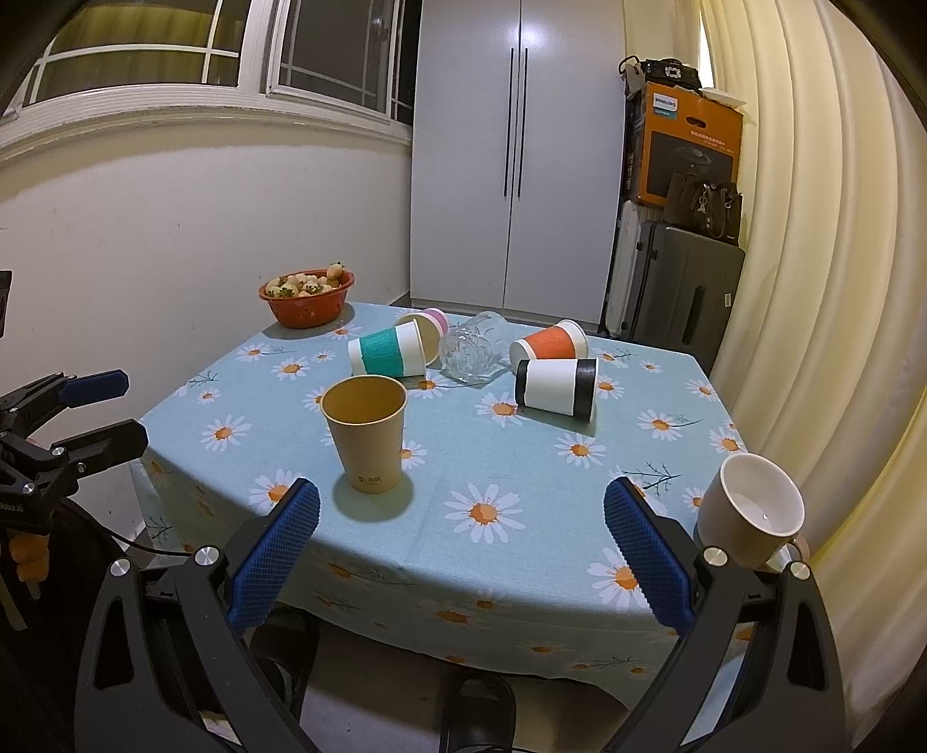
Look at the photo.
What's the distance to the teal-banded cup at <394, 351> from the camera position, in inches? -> It's about 16.7 in away.
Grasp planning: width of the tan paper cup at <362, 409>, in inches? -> Somewhere near 2.2 in.
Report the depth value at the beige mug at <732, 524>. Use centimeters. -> Roughly 19.4 cm.
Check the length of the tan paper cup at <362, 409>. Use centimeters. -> I make the tan paper cup at <362, 409> about 9.9 cm.
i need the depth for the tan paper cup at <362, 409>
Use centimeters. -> Close to 30.4 cm.
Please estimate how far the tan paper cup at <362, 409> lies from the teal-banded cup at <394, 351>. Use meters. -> Somewhere around 0.135 m.
